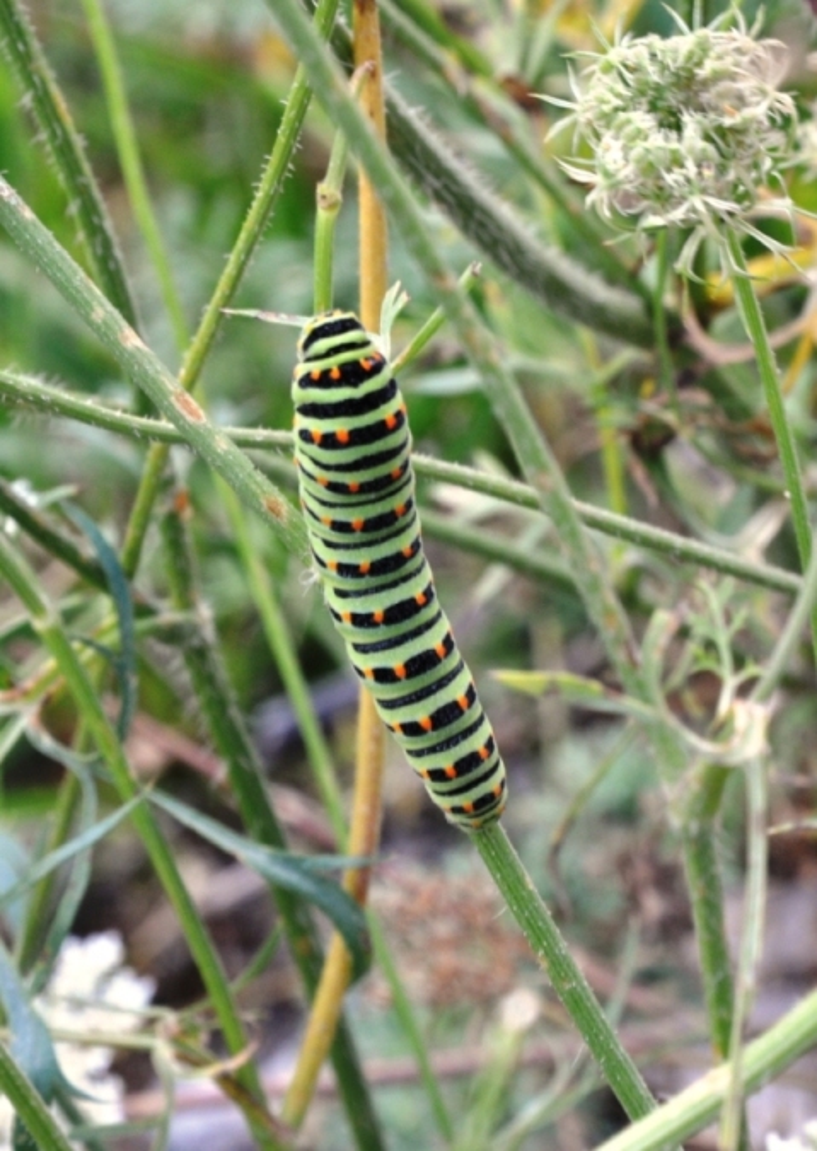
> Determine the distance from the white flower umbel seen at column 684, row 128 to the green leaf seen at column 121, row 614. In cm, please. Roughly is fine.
7 cm
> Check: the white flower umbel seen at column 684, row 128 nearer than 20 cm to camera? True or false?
true
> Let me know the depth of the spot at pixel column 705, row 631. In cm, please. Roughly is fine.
19 cm
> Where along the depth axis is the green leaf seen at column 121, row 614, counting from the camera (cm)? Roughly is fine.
19 cm
